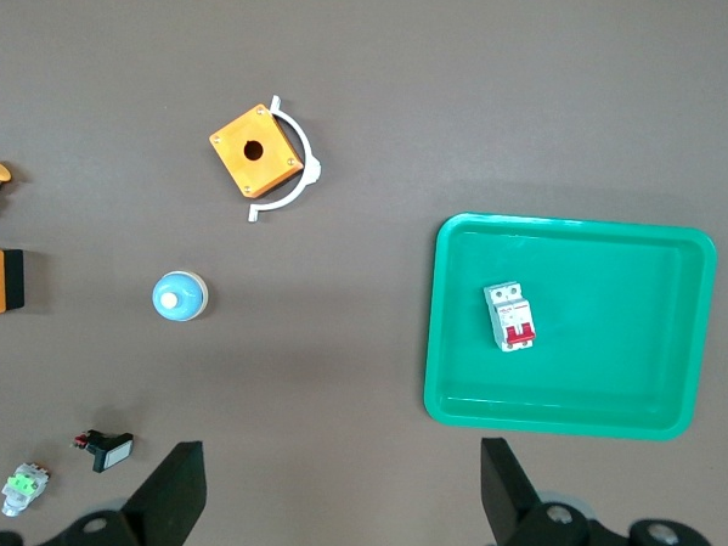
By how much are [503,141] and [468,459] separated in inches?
15.95

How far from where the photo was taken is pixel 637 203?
1.838ft

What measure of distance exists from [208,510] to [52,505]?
218 mm

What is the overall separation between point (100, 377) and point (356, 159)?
0.44 metres

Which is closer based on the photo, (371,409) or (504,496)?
(504,496)

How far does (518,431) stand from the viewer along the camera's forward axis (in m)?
0.60

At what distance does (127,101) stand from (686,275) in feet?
2.34

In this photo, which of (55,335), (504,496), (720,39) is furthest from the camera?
(55,335)

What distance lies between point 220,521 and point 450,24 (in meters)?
0.70

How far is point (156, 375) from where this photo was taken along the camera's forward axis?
620mm

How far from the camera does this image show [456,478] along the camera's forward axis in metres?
0.61

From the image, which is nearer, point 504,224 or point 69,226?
point 504,224

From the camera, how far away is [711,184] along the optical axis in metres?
0.55

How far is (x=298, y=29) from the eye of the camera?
0.56m

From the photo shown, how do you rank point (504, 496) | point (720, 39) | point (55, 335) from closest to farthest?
point (504, 496) → point (720, 39) → point (55, 335)

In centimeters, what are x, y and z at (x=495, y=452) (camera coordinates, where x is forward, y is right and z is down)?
(13.4, 3.8, 5.2)

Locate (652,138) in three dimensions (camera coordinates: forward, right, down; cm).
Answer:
(55.1, 34.4, -16.1)

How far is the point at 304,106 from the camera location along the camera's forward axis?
0.57m

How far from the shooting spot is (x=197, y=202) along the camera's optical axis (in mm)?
591

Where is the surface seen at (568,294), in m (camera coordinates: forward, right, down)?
(0.576, 0.253, 0.027)

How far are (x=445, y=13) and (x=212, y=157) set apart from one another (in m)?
0.33

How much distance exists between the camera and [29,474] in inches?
24.38
